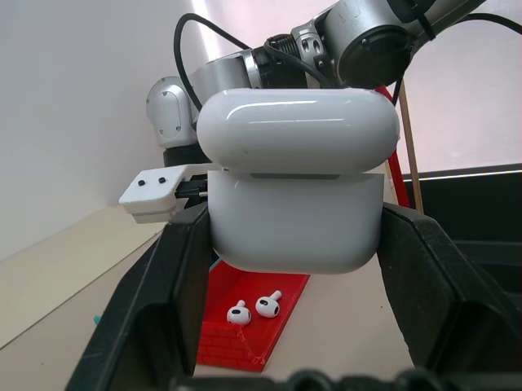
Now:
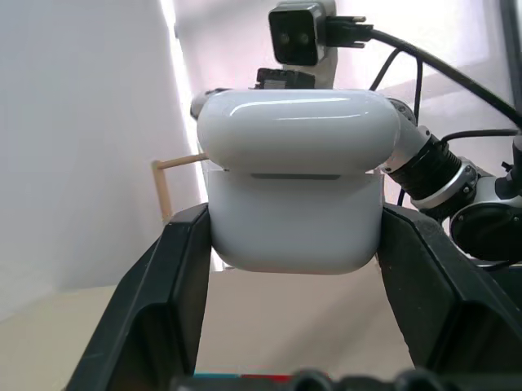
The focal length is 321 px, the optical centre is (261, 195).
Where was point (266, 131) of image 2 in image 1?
moved
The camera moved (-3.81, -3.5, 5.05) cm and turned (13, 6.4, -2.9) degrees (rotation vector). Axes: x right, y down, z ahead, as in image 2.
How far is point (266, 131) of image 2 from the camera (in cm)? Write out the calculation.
Same point in image 1: it moved, so can't triangulate
Depth ~ 7.5 cm
